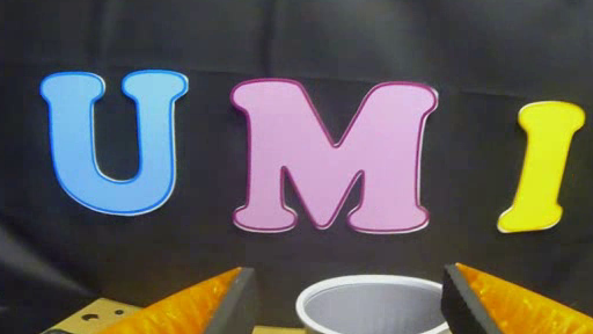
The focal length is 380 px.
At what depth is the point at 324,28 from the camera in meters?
0.63

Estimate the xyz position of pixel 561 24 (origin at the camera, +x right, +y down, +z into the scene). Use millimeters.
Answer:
(583, -338, 604)

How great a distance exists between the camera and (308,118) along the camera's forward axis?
663 mm

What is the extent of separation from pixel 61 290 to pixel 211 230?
1.653 feet

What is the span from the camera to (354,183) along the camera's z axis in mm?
691

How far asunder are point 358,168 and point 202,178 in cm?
30.1

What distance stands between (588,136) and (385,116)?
0.51 m

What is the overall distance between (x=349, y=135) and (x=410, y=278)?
12.35 inches

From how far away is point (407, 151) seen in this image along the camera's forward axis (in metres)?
0.67

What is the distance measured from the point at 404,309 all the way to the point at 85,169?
696mm

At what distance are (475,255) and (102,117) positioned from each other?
852 millimetres

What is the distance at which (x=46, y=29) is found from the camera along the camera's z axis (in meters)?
0.65

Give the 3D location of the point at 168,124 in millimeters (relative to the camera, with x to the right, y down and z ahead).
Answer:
(-250, -85, 684)

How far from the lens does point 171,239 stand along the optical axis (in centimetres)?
73.6

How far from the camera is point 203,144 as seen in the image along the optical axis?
0.69 m

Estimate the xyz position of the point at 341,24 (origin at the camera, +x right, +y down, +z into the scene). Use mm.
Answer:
(79, -294, 629)

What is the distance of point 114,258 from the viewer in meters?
0.75

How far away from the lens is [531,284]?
0.74 m
